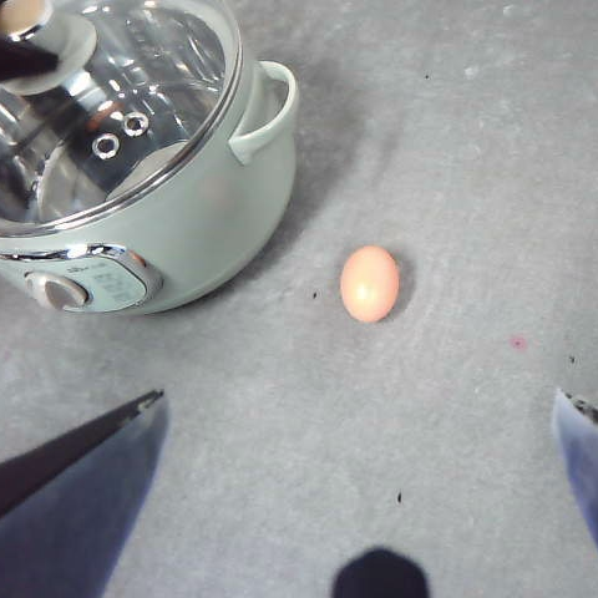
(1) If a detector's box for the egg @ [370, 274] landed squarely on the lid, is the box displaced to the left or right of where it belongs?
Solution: left
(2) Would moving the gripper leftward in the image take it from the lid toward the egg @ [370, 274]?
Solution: no
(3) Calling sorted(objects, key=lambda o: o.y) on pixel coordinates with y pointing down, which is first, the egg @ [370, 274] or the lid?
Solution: the lid
